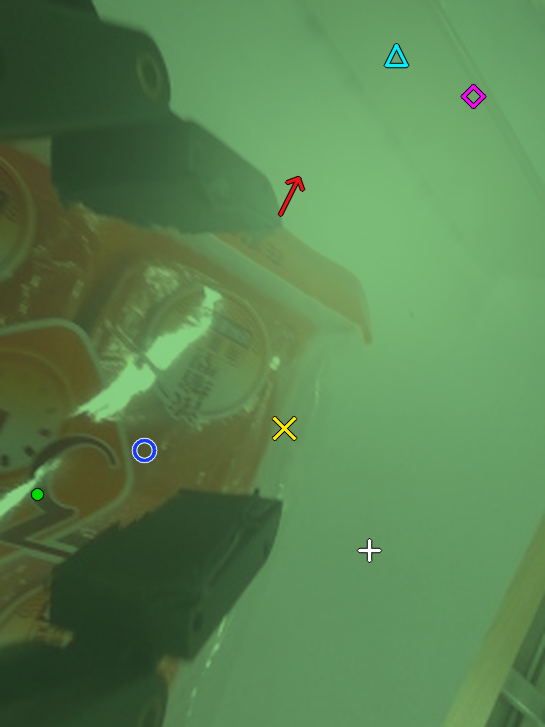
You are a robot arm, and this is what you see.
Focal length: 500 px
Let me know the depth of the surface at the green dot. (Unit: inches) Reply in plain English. 5.2 inches.
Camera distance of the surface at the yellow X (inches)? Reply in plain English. 6.7 inches.
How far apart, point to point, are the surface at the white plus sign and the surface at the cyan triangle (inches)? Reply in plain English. Approximately 7.0 inches.
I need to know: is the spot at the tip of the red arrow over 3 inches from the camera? yes
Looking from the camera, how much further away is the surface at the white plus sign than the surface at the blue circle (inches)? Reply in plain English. Close to 2.6 inches.
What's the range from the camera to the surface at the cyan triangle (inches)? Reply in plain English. 5.9 inches, roughly.
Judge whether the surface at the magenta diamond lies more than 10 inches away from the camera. no
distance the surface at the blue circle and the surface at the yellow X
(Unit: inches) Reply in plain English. My estimate is 2.2 inches.
